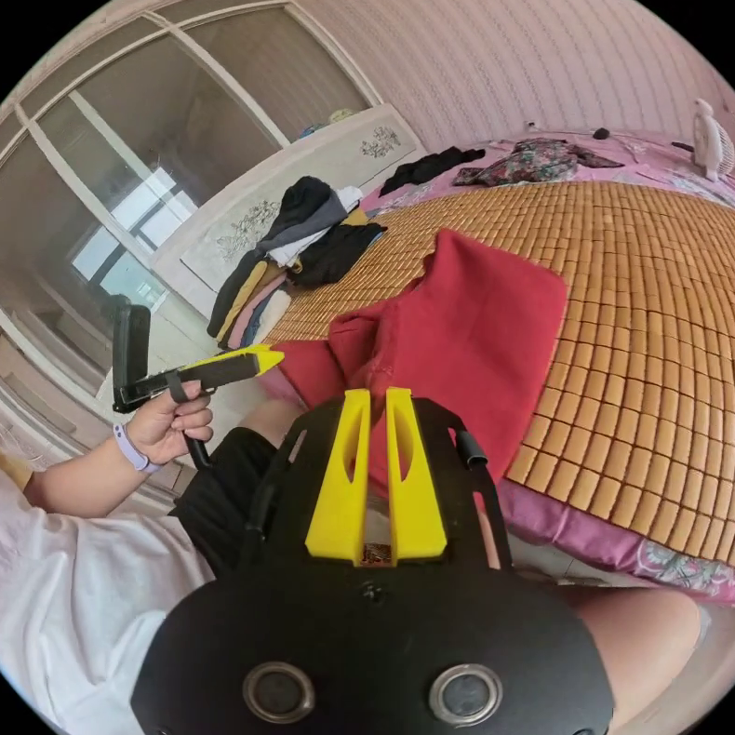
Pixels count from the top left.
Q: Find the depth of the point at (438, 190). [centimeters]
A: Around 101.9 centimeters.
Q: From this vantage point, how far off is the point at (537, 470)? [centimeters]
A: The depth is 24.0 centimeters.
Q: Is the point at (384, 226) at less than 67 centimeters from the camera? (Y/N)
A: N
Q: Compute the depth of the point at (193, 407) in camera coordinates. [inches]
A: 9.1 inches.
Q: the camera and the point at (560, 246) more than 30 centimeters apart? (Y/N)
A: Y
